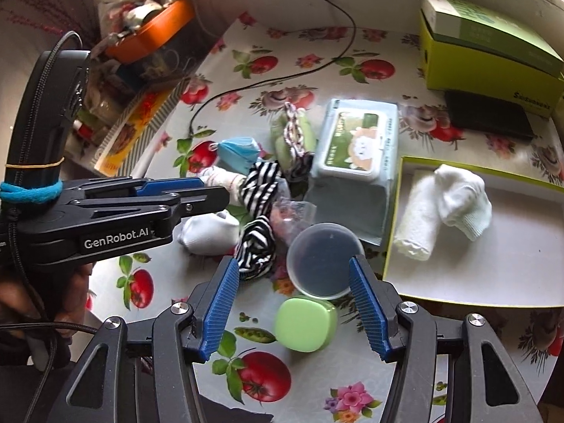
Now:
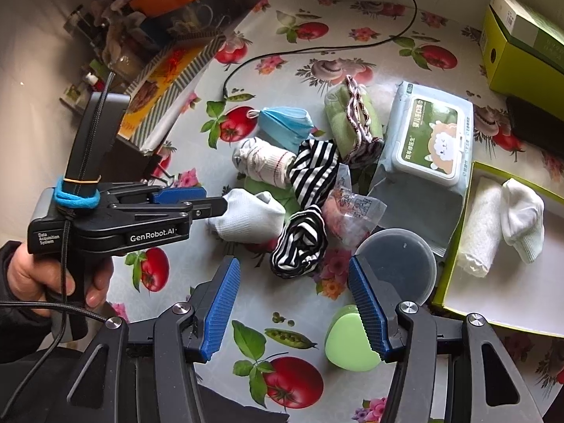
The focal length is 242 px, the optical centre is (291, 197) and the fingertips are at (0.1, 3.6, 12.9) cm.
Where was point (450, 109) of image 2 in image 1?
[370, 114]
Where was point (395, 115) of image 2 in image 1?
[323, 129]
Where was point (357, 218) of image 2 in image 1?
[295, 221]
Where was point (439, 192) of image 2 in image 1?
[363, 188]
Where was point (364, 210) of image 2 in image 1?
[300, 213]
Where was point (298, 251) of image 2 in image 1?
[252, 255]
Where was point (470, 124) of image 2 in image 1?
[393, 124]
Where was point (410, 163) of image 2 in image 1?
[332, 167]
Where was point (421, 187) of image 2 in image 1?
[348, 186]
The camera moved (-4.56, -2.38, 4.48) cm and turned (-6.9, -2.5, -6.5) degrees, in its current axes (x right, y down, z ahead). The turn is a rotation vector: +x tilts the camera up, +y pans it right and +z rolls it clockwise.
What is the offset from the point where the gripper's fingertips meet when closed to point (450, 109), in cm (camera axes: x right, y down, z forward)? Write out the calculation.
In image 1: (370, 114)
Lens distortion: too large to triangulate
Depth by eye ~ 19.4 cm
Right of the camera ~ 16.1 cm
Down from the camera ~ -9.0 cm
Offset = (right, down, depth) - fingertips = (16.1, -9.0, 19.4) - (0.1, 3.6, 12.9) = (16.0, -12.6, 6.5) cm
Is that point where the fingertips would close? no
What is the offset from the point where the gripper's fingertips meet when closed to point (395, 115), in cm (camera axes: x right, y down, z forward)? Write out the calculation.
In image 1: (323, 129)
Lens distortion: too large to triangulate
Depth by eye ~ 21.7 cm
Right of the camera ~ 10.5 cm
Down from the camera ~ -8.3 cm
Offset = (right, down, depth) - fingertips = (10.5, -8.3, 21.7) - (0.1, 3.6, 12.9) = (10.4, -11.9, 8.8) cm
Is that point where the fingertips would close? no
